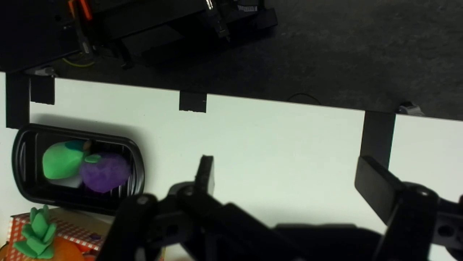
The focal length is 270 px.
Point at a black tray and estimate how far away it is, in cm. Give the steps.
Location: (37, 136)
Opposite edges: (12, 159), (144, 180)
Apparent size = sqrt((144 - 12)**2 + (180 - 159)**2) = 134 px
Actual size ~ 25.6 cm
Distance = focal length * actual size / apparent size = 270 * 25.6 / 134 = 51.6 cm
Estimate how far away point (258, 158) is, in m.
0.48
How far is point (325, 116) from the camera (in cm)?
45.7
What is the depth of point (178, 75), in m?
1.29
